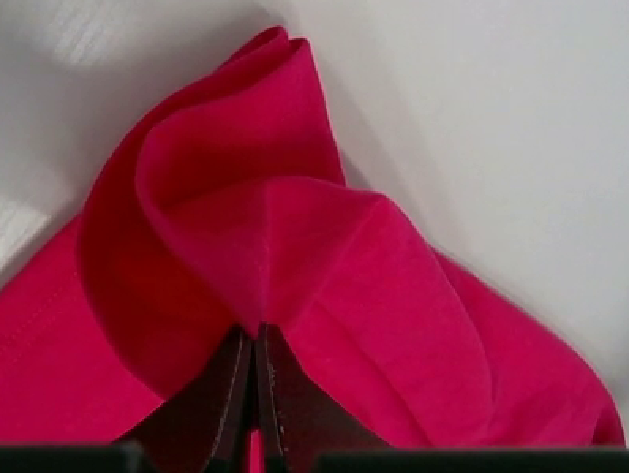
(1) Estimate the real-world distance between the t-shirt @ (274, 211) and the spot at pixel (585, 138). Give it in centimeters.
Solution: About 18.7 cm.
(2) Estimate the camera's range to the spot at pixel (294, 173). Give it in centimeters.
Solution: 20.6 cm.
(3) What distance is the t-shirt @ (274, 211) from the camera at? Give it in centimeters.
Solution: Estimated at 19.4 cm.
